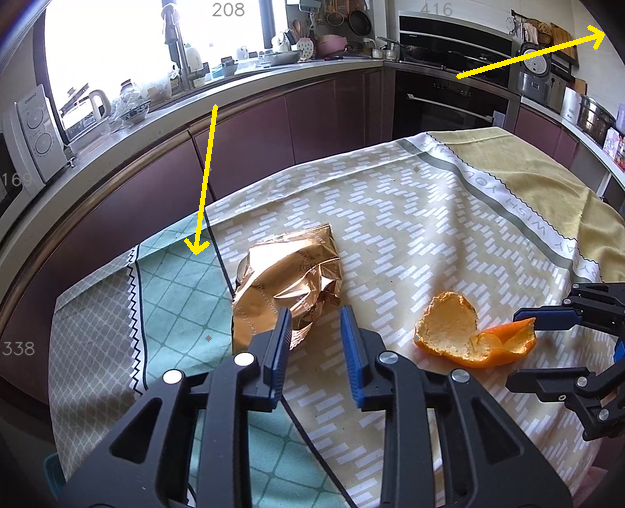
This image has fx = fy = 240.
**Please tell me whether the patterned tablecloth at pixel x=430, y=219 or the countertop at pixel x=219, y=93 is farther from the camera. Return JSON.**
{"answer": "countertop"}

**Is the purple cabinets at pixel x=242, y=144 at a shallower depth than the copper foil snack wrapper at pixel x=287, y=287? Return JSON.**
{"answer": false}

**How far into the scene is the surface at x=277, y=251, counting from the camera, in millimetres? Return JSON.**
{"answer_mm": 168}

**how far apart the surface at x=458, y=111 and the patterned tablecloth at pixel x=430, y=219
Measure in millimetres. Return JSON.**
{"answer_mm": 1488}

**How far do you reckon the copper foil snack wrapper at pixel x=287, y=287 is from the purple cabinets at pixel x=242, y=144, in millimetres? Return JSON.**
{"answer_mm": 535}

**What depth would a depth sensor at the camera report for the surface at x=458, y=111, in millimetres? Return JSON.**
{"answer_mm": 1130}

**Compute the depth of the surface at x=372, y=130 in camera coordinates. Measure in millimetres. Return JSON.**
{"answer_mm": 1343}

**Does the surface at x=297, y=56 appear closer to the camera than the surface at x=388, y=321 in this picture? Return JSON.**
{"answer": false}

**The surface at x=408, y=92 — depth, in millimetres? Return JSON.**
{"answer_mm": 1213}

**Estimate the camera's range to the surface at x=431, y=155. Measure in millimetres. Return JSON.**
{"answer_mm": 291}

